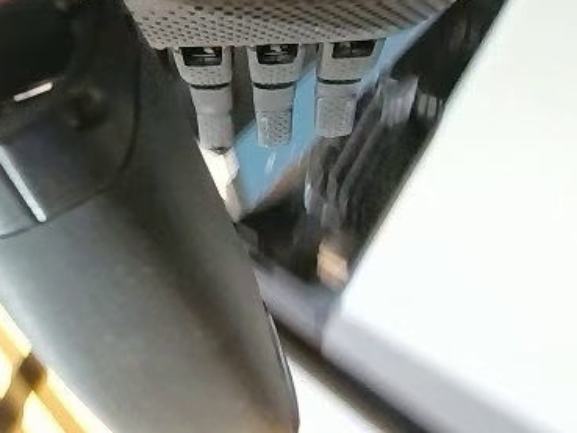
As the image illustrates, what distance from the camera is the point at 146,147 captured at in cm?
6.1

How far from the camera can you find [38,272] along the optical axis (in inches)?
2.37

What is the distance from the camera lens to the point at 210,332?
0.267ft

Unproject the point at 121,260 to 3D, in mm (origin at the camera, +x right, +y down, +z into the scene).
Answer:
(-23, 6, 64)

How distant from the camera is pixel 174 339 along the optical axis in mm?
77

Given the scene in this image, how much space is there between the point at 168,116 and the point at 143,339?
0.036 meters

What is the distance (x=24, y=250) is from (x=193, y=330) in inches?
1.22

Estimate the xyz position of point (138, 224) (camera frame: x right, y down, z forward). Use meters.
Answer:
(-0.021, 0.001, 0.063)

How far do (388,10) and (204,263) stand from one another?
0.154ft

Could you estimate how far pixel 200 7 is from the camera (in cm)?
7.0

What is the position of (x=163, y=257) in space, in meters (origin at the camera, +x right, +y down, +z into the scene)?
(-0.019, 0.006, 0.068)

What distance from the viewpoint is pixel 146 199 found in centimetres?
6.3

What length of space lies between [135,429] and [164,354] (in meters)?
0.026

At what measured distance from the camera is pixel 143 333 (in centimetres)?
7.4

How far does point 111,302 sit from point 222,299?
21 mm

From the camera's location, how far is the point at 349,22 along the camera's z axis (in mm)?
78

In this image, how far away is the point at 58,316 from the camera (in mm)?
66
